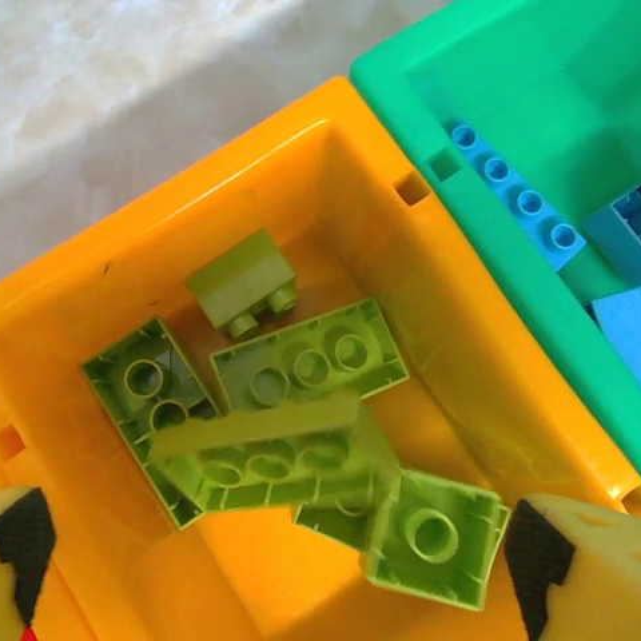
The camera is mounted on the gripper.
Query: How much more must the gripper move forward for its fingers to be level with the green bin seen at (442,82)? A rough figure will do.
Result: Estimated 9 centimetres.
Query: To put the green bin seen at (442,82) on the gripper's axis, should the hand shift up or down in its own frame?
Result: Shift up.
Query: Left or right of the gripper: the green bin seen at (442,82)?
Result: The green bin seen at (442,82)? right.
